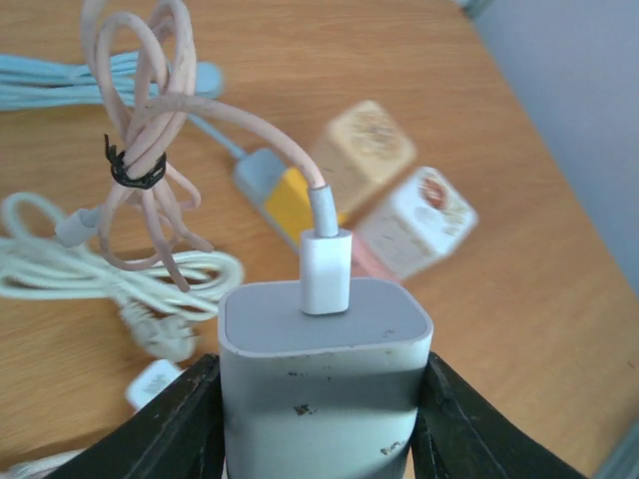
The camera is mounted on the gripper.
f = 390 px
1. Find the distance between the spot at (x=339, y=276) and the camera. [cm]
Approximately 8.2 centimetres.
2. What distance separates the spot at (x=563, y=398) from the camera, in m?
It's 0.456 metres away.
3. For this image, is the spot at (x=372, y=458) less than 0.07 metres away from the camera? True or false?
False
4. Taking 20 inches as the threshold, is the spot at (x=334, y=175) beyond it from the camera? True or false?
False
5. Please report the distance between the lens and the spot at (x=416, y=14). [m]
Approximately 0.635 metres.
